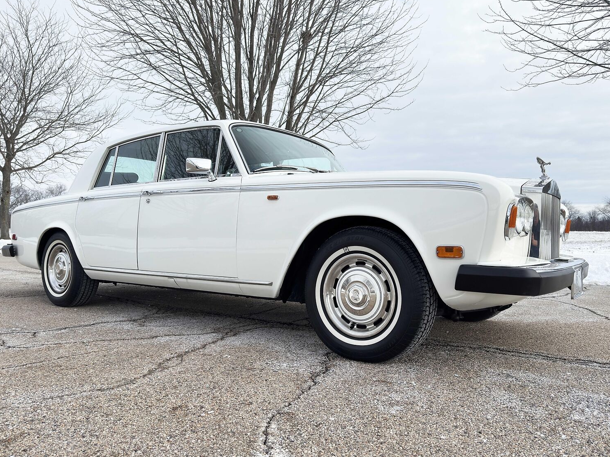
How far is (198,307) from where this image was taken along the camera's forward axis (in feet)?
15.4

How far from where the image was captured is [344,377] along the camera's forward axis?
8.45ft

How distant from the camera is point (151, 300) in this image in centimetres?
516

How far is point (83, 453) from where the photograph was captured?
171 centimetres

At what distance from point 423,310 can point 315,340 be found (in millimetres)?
1036

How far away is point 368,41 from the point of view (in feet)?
34.1

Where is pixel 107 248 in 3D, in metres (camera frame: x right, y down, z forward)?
(-1.82, 0.18, 4.28)

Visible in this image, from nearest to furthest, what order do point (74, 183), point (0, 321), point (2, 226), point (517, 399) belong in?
point (517, 399)
point (0, 321)
point (74, 183)
point (2, 226)

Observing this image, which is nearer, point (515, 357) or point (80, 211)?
point (515, 357)

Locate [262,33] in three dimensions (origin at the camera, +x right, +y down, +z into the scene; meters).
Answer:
(-0.91, -4.16, 9.93)

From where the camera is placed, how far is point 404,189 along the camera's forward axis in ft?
8.85

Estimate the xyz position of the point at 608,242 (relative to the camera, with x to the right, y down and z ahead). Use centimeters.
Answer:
(1244, 56, 1922)

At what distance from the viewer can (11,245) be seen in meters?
5.52

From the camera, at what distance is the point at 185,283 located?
12.2 feet

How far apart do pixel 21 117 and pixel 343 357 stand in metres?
21.4

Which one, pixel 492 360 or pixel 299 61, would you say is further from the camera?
pixel 299 61

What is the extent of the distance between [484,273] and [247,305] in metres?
2.90

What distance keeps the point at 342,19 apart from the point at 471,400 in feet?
31.1

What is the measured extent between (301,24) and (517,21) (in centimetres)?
436

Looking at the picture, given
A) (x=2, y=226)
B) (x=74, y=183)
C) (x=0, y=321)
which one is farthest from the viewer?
(x=2, y=226)

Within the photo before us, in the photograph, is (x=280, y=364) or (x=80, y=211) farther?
(x=80, y=211)

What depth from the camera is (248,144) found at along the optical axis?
371cm

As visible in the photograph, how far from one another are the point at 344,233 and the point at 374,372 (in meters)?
0.84
